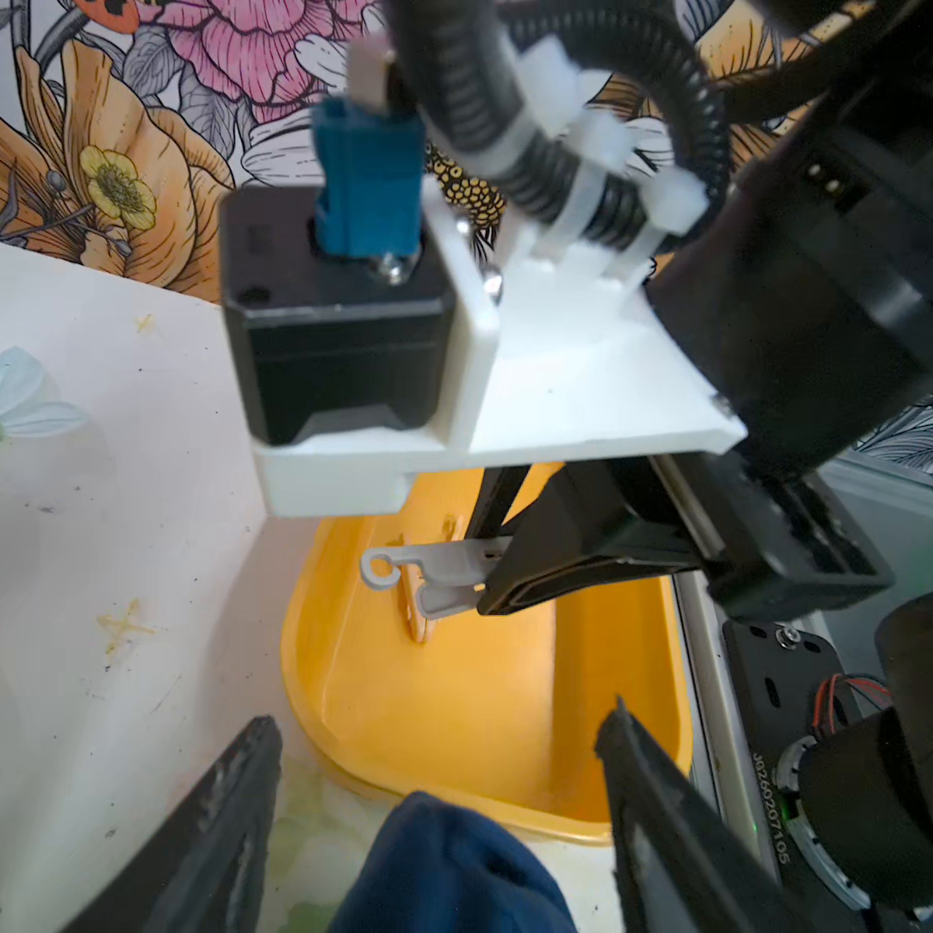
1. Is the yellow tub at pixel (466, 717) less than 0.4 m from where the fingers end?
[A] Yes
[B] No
[A]
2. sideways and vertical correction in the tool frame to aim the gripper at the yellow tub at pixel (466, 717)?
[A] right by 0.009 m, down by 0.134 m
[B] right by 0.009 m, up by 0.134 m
[A]
